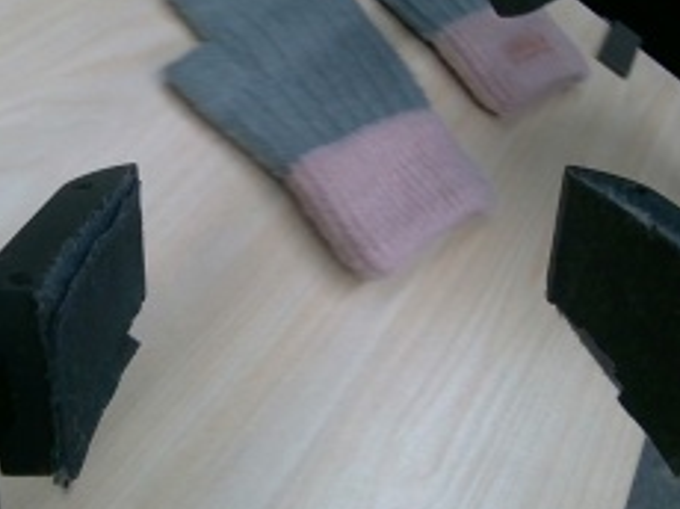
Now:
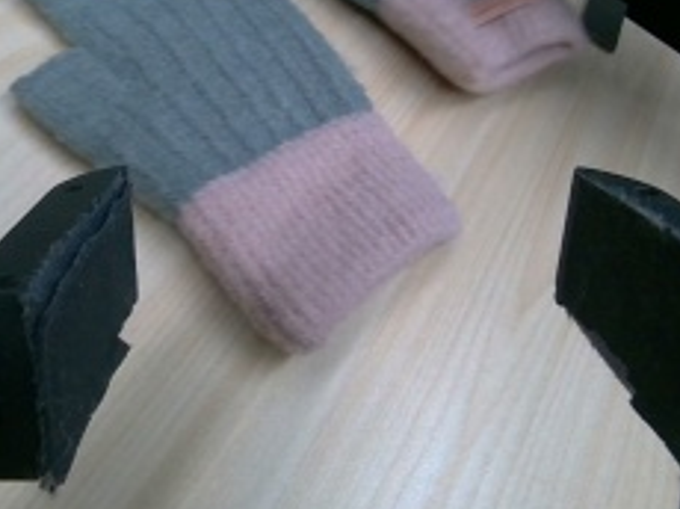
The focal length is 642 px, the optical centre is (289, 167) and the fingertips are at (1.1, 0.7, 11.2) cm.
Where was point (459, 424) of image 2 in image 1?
[485, 347]
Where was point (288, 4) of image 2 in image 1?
[366, 20]
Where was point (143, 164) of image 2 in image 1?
[262, 133]
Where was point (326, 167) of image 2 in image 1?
[395, 147]
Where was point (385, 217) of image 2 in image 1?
[439, 188]
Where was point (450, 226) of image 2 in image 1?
[487, 201]
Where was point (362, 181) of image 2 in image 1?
[422, 161]
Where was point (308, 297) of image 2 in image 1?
[383, 238]
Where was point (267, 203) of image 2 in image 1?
[353, 170]
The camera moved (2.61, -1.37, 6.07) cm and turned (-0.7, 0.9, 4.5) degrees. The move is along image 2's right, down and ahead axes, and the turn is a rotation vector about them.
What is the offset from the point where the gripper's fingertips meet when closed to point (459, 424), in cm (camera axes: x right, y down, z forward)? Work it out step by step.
Match in image 1: (485, 347)
Lens distortion: small
Without the rotation = (485, 347) rotated by (0.7, -0.9, -4.5) degrees = (487, 322)
Disparity in y = 322 - 424 = -102 px
Pixels from centre = 322 - 167 = 155 px
Depth = (focal length * move down - pixels from centre * move ahead) / disparity = (642 * (-1.37) - 155 * 6.07) / (-102) = (-879.54 - 940.85) / (-102) = -1820.39 / (-102) = 17.8 cm
Right of the camera = (x - centre x) * depth / focal length = (459 - 289) * 17.8 / 642 = 4.7 cm
Down from the camera = (y - centre y) * depth / focal length = (424 - 167) * 17.8 / 642 = 7.1 cm
Offset = (right, down, depth) - fingertips = (4.7, 7.1, 17.8) - (1.1, 0.7, 11.2) = (3.6, 6.4, 6.6) cm
Would the fingertips close on that exact spot? no
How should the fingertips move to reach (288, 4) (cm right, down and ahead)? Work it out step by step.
Match in image 1: (366, 20)
Lens distortion: small
Without the rotation = (366, 20) rotated by (0.7, -0.9, -4.5) degrees = (344, 7)
Disparity in x = 344 - 288 = 56 px
Pixels from centre = 344 - 289 = 55 px
Depth = (focal length * move right - pixels from centre * move ahead) / disparity = (642 * 2.61 - 55 * 6.07) / 56 = (1675.62 - 333.85) / 56 = 1341.77 / 56 = 24.0 cm
Right of the camera = (x - centre x) * depth / focal length = (288 - 289) * 24.0 / 642 = 0.0 cm
Down from the camera = (y - centre y) * depth / focal length = (4 - 167) * 24.0 / 642 = -6.1 cm
Offset = (right, down, depth) - fingertips = (0.0, -6.1, 24.0) - (1.1, 0.7, 11.2) = (-1.1, -6.8, 12.8) cm
Would the fingertips close on that exact spot? no
